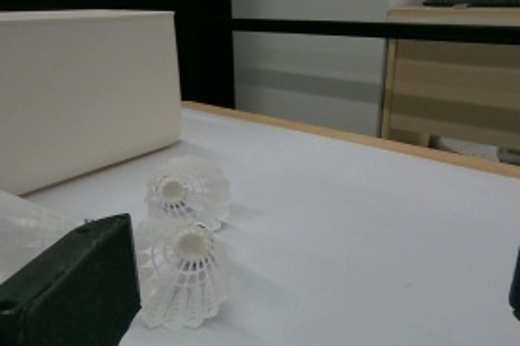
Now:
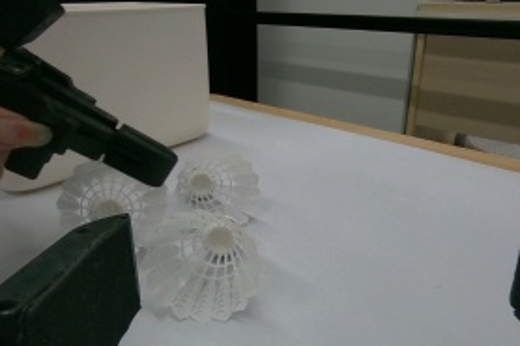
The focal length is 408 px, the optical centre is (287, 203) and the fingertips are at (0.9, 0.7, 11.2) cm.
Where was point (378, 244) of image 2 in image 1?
[353, 246]
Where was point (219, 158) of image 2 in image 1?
[191, 164]
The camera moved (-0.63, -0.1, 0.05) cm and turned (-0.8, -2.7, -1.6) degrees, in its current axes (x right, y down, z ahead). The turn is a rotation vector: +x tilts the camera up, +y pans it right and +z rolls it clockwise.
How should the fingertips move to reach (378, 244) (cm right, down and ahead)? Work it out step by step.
Match in image 1: (353, 246)
Lens distortion: small
Without the rotation = (353, 246) rotated by (0.8, 2.7, 1.6) degrees = (372, 243)
Disparity in x = 372 - 378 = -6 px, too small to triangulate
Depth by eye ≈ 29.0 cm
Right of the camera = (x - centre x) * depth / focal length = (378 - 287) * 29.0 / 408 = 6.5 cm
Down from the camera = (y - centre y) * depth / focal length = (244 - 203) * 29.0 / 408 = 2.9 cm
From the fingertips = (right, down, depth) - fingertips = (6.5, 2.9, 29.0) - (0.9, 0.7, 11.2) = (5.6, 2.2, 17.8) cm
Between the fingers? no
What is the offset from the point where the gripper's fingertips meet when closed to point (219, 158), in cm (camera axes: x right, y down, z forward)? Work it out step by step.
Match in image 1: (191, 164)
Lens distortion: small
Without the rotation = (191, 164) rotated by (0.8, 2.7, 1.6) degrees = (212, 156)
Disparity in x = 212 - 219 = -7 px, too small to triangulate
Depth by eye ≈ 32.6 cm
Right of the camera = (x - centre x) * depth / focal length = (219 - 287) * 32.6 / 408 = -5.4 cm
Down from the camera = (y - centre y) * depth / focal length = (158 - 203) * 32.6 / 408 = -3.6 cm
From the fingertips = (right, down, depth) - fingertips = (-5.4, -3.6, 32.6) - (0.9, 0.7, 11.2) = (-6.3, -4.3, 21.4) cm
Between the fingers? no
